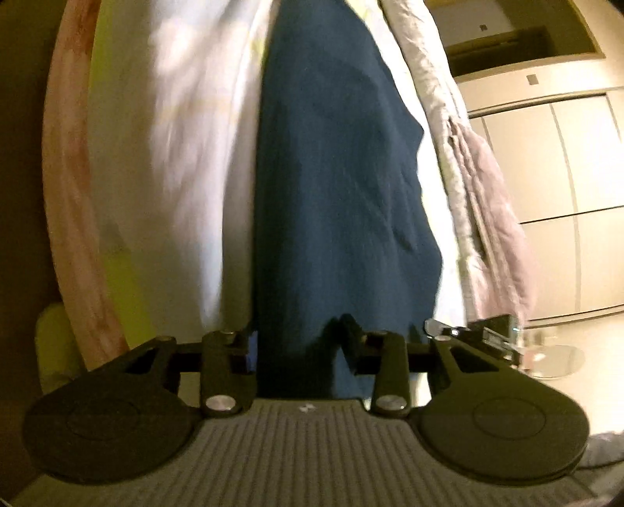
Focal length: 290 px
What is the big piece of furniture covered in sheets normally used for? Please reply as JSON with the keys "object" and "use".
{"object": "bed", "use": "sleeping or resting on"}
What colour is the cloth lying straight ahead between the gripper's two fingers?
Dark blue
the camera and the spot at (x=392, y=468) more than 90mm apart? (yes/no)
No
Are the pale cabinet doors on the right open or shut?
Shut
